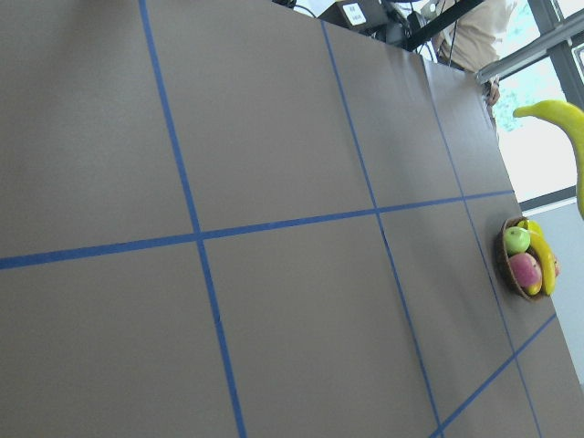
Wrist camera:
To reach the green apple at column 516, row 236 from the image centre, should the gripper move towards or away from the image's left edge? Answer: away from
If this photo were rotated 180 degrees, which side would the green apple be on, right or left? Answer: left
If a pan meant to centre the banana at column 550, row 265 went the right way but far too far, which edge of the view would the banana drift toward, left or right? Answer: left
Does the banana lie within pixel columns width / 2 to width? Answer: yes
